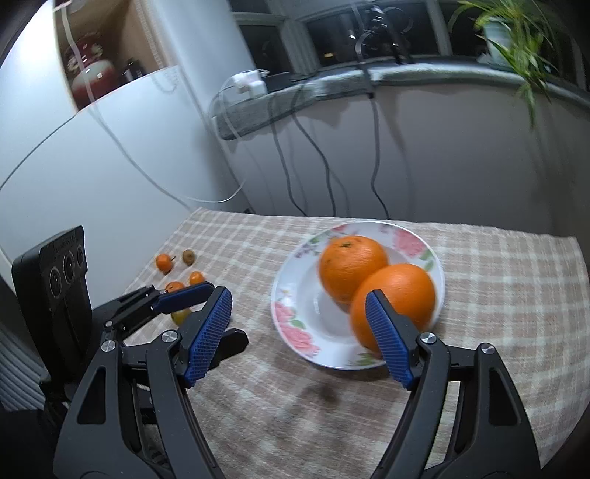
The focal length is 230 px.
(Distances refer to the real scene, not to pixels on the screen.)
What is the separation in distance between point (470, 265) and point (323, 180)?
15.37 inches

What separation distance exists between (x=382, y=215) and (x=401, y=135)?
208 mm

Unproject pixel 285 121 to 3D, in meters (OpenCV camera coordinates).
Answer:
(-0.024, -0.246, 0.456)

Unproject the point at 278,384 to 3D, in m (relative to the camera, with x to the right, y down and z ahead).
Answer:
(-0.018, 0.148, 0.186)

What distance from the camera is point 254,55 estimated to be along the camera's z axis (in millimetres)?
750

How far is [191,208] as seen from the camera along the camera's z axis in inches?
21.89

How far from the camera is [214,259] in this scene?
0.37 meters

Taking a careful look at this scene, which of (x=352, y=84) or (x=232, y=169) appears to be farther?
(x=232, y=169)

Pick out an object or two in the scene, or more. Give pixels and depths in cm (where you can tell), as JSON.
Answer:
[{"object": "floral white plate", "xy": [295, 310], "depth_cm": 22.8}, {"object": "beige checked tablecloth", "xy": [509, 295]}]

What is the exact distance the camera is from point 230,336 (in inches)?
4.76

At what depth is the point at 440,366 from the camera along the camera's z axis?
0.176ft

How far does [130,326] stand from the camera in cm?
13.6

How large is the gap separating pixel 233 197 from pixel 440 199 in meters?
0.57

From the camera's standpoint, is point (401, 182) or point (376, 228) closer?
point (376, 228)

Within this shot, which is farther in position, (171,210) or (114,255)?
(171,210)

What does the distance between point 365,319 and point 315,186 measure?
0.45m

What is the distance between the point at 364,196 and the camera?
0.51m

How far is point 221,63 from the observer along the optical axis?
0.53m
